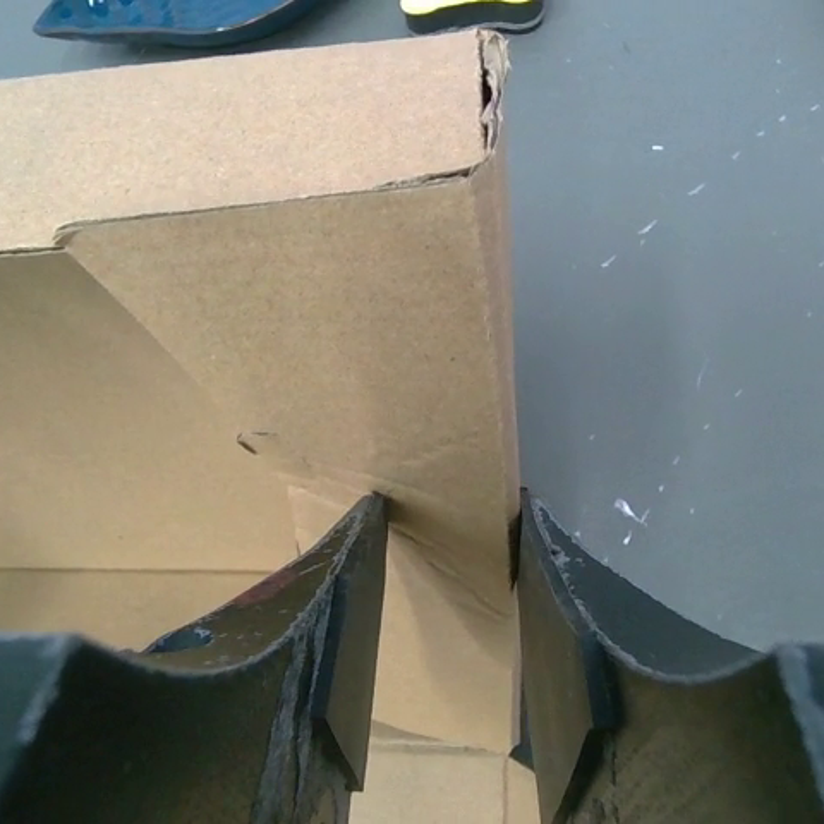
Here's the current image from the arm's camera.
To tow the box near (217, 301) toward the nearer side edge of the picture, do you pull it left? yes
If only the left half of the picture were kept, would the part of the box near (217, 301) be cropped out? no
